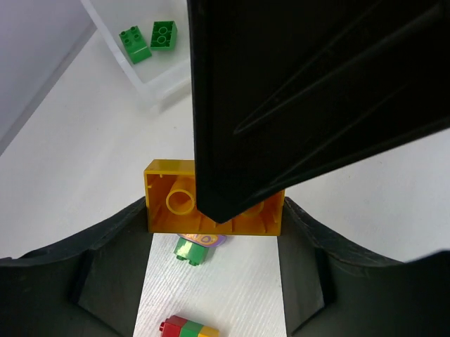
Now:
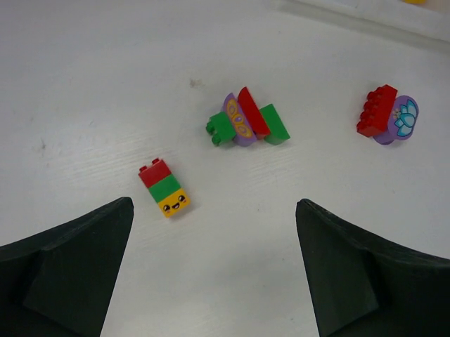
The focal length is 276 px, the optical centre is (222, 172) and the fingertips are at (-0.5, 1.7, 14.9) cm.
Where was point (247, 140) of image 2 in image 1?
[217, 245]
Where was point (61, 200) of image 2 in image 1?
out of view
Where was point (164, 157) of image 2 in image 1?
[170, 310]
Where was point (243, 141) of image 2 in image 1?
[215, 247]
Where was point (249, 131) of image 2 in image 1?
[214, 235]
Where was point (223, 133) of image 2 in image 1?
[196, 256]
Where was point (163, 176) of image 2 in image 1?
[181, 327]
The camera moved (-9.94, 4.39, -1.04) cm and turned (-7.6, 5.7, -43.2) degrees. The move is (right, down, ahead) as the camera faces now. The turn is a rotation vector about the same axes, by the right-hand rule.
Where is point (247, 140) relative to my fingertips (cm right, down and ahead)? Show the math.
In image 1: (217, 245)
Lens distortion: small
Corrected for the turn = (217, 245) rotated by (7.6, -5.7, 43.2) degrees = (157, 178)
Parallax in x = 157 - 247 = -90 px
Pixels from centre = 157 - 222 = -65 px
Depth = (focal length · move right - pixels from centre · move ahead) / parallax = (276 · (-9.94) - (-65) · (-1.04)) / (-90) = (-2743.44 - 67.6) / (-90) = -2811.04 / (-90) = 31.2 cm
Right of the camera = (x - centre x) · depth / focal length = (247 - 222) · 31.2 / 276 = 2.8 cm
Down from the camera = (y - centre y) · depth / focal length = (140 - 172) · 31.2 / 276 = -3.6 cm
Offset = (right, down, depth) - fingertips = (2.8, -3.6, 31.2) - (-0.5, 1.7, 14.9) = (3.3, -5.3, 16.3) cm
Between the fingers? no
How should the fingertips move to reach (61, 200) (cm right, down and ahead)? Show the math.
In image 1: out of view, so can't triangulate
Estimated depth ≈ 30.8 cm
Right of the camera ≈ -18.2 cm
Down from the camera ≈ 3.1 cm
Offset = (right, down, depth) - fingertips = (-18.2, 3.1, 30.8) - (-0.5, 1.7, 14.9) = (-17.7, 1.4, 15.9) cm
Between the fingers? no
